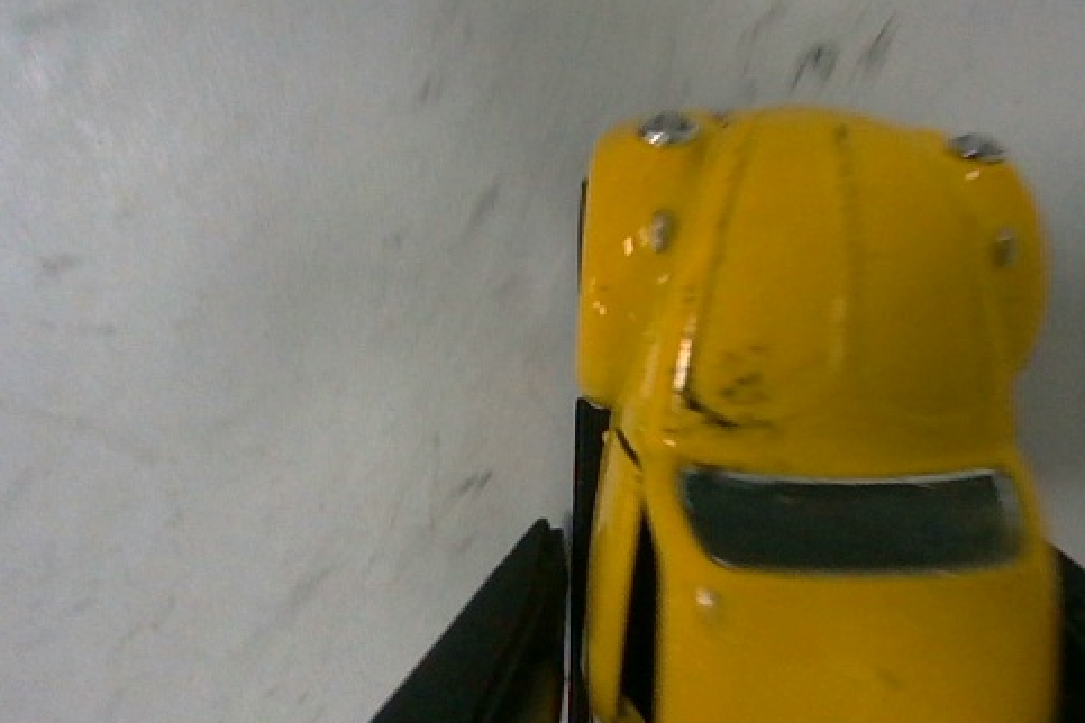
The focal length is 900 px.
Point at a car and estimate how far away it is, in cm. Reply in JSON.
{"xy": [816, 566], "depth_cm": 7.0}
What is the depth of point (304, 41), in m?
0.095
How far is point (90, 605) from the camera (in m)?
0.098
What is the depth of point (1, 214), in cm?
9.3
